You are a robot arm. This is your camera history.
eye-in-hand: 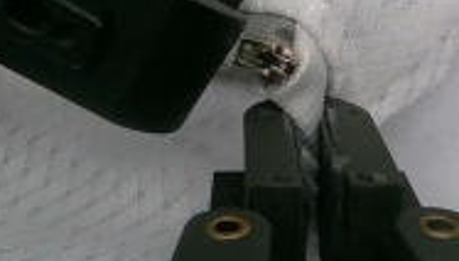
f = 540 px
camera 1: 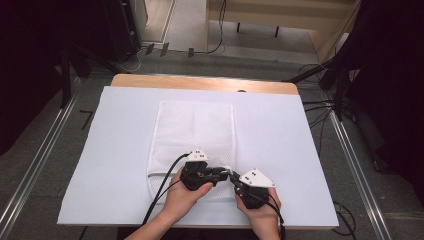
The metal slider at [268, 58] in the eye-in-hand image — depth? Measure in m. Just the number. 0.116
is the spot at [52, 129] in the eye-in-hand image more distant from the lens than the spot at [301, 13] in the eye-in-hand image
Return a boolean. True
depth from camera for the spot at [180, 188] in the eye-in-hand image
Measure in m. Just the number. 0.139
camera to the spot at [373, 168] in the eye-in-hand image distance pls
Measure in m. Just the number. 0.081
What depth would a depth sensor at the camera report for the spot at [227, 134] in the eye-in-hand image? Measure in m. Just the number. 0.137
